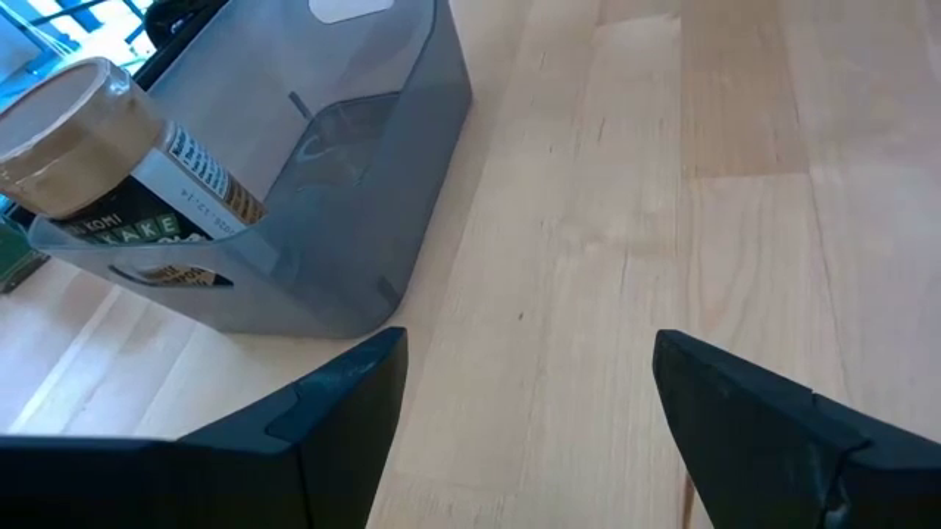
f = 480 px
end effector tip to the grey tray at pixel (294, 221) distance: 3.5 inches.
